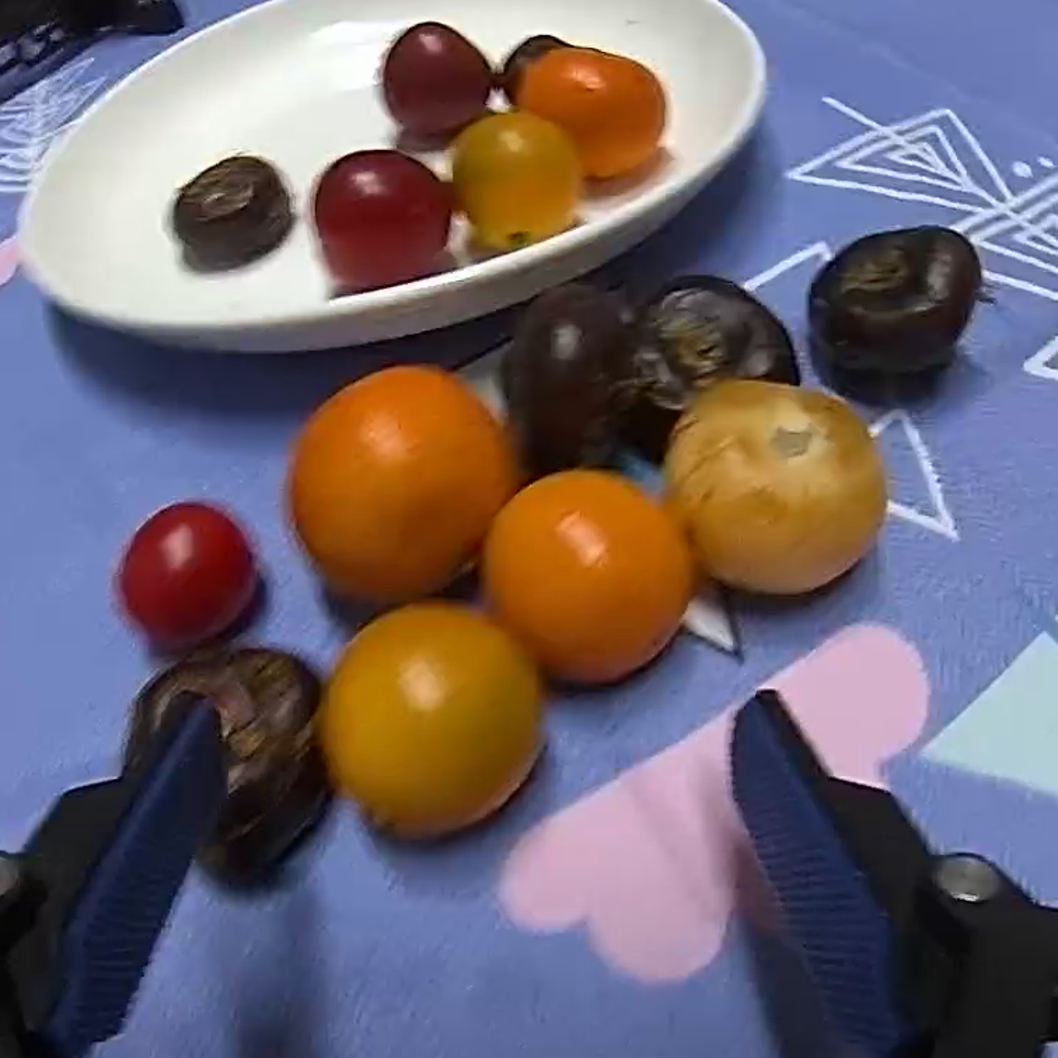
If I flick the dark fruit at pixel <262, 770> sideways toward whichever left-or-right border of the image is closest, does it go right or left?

left

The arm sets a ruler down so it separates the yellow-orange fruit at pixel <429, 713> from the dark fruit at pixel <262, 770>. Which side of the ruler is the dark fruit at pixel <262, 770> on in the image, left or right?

left

